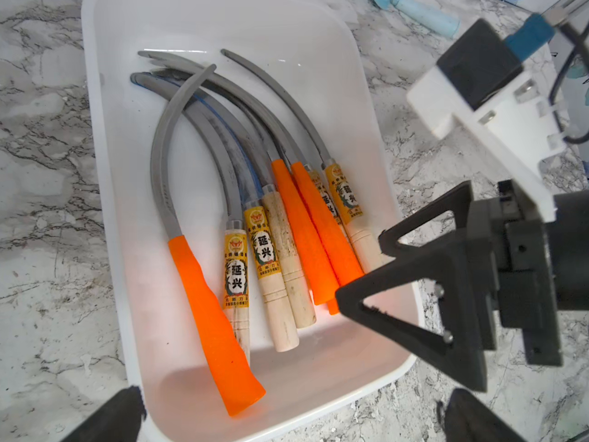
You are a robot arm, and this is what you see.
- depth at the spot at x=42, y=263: 0.24 meters.
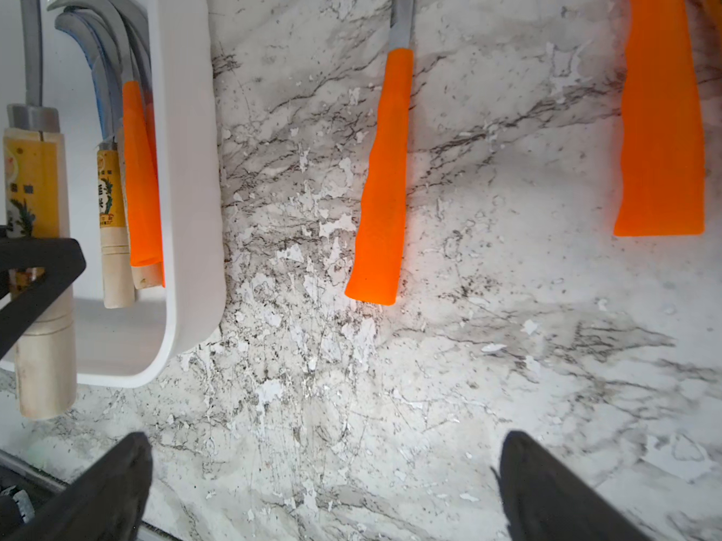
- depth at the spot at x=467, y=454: 0.23 meters.
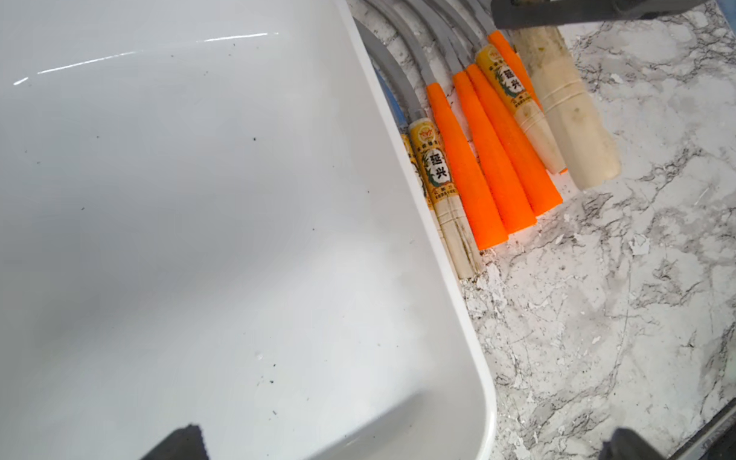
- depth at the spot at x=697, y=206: 0.40 meters.
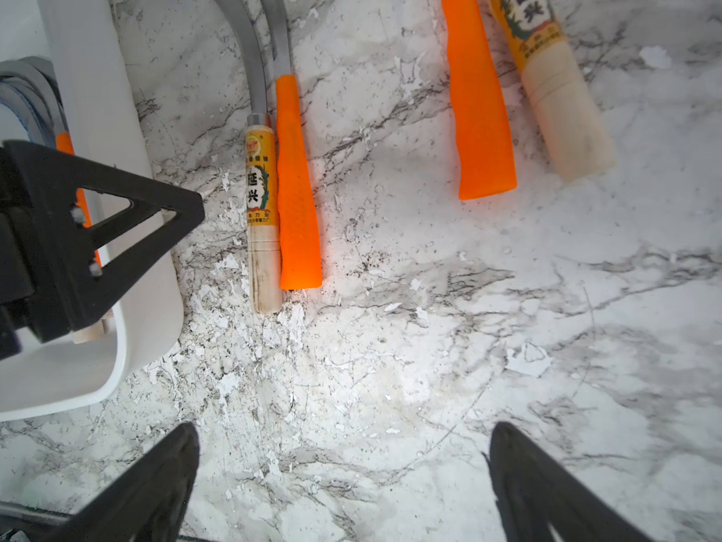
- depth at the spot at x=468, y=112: 0.19 meters.
